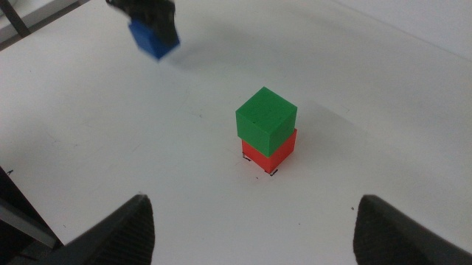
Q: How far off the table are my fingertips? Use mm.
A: 287
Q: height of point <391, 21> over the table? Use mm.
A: 15
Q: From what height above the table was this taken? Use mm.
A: 404
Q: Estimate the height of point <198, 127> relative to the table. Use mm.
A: 0
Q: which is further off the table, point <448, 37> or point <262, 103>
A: point <262, 103>
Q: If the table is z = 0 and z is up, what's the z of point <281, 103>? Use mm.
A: 99
